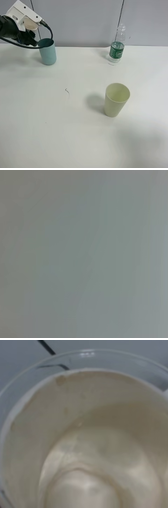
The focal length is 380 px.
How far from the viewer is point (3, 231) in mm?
421

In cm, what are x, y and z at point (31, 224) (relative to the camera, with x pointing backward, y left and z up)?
(-42.7, 5.8, 3.2)

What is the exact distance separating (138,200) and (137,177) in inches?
1.53

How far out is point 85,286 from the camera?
1.242ft

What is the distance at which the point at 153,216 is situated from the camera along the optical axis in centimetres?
43.5

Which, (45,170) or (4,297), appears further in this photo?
(45,170)

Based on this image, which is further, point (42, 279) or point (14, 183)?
point (14, 183)

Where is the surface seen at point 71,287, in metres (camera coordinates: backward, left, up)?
(-0.378, 0.012, -0.033)

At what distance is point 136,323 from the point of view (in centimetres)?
35.5

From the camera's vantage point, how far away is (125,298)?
0.371 metres

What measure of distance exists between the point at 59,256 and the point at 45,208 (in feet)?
0.234

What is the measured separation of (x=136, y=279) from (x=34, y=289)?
0.102 m

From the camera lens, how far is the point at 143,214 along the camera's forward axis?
0.437m

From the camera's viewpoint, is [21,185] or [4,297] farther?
[21,185]

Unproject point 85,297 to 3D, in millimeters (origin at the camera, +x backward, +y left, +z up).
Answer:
(-371, -2, -42)

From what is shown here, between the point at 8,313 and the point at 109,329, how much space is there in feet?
0.312

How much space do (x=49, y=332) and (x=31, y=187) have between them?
190 millimetres

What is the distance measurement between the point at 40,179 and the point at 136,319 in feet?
0.710

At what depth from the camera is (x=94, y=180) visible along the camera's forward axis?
0.471 metres

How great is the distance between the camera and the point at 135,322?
0.356 meters

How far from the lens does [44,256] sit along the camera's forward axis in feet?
1.316
